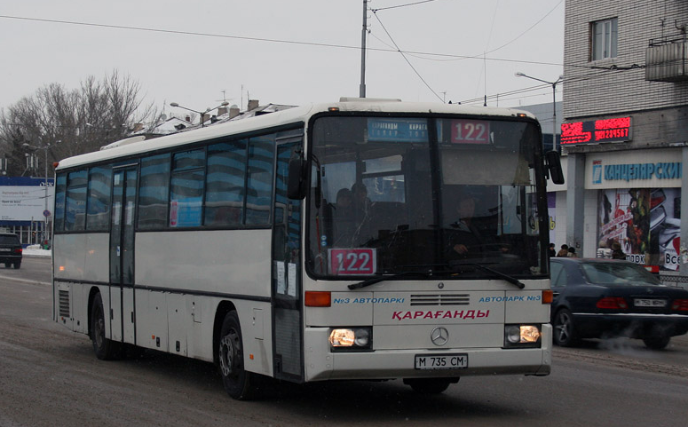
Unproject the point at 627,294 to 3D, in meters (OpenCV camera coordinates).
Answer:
(4.41, 1.26, 16.41)

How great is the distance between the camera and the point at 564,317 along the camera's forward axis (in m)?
16.9

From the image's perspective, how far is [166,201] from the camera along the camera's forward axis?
12411mm

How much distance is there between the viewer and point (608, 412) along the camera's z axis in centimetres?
985

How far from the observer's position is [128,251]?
1349cm

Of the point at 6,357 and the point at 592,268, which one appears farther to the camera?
the point at 592,268

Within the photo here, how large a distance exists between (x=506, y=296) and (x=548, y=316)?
0.50 metres

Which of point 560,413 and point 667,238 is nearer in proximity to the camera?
point 560,413

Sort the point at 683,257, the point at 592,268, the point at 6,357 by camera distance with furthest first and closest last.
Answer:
1. the point at 683,257
2. the point at 592,268
3. the point at 6,357

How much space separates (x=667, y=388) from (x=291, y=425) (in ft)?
15.8

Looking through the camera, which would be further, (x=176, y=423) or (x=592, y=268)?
(x=592, y=268)

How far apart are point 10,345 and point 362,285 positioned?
8451 millimetres

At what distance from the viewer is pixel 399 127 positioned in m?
9.39

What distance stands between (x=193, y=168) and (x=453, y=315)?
12.6 ft

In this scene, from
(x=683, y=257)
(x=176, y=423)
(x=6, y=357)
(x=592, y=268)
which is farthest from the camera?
(x=683, y=257)

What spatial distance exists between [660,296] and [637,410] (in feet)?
22.6

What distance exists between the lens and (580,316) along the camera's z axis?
1655 cm

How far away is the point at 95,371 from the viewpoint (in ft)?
42.7

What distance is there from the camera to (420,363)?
9.20 metres

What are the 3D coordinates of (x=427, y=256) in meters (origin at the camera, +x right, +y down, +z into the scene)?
(0.73, 0.37, 9.25)

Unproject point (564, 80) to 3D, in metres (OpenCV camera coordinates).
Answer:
(7.83, -4.73, 37.56)

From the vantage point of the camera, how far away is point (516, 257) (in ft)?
31.3

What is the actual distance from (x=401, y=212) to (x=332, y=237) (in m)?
0.65
